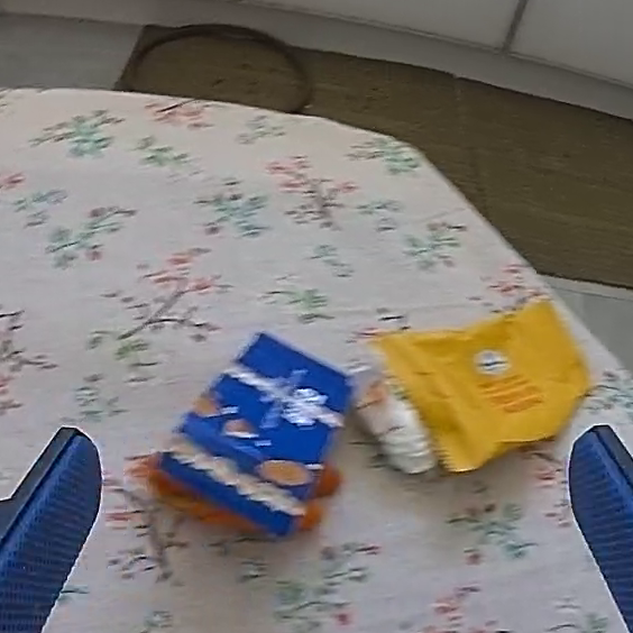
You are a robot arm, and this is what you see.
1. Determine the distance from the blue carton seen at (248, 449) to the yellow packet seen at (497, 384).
The blue carton seen at (248, 449) and the yellow packet seen at (497, 384) sit about 5.7 inches from each other.
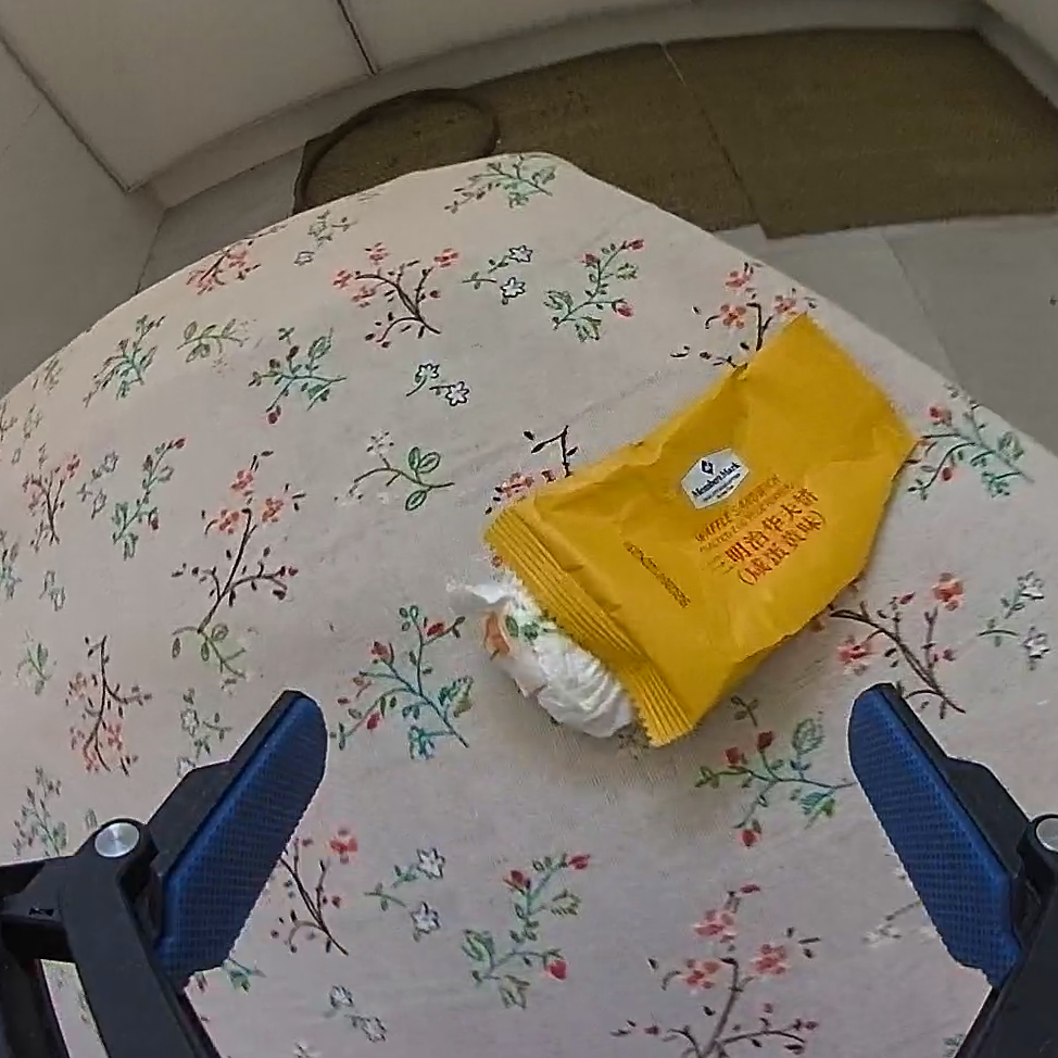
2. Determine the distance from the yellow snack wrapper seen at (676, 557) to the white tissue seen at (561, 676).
The yellow snack wrapper seen at (676, 557) and the white tissue seen at (561, 676) sit about 1.7 inches from each other.
